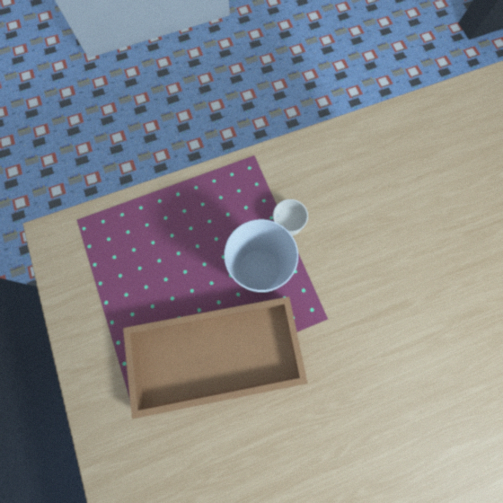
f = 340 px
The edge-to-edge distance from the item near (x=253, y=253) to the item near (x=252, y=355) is 14 mm.
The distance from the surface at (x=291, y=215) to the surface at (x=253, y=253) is 89 mm.
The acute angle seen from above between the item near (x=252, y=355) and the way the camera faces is 79°.
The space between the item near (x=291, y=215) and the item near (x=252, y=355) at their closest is 98 mm.
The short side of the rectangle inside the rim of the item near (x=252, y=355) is 102 mm.
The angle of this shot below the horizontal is 76°.
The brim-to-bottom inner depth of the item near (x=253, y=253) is 99 mm.
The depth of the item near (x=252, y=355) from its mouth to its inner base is 26 mm.
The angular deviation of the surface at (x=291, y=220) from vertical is 90°.
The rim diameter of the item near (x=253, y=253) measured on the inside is 90 mm.
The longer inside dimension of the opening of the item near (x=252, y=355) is 220 mm.
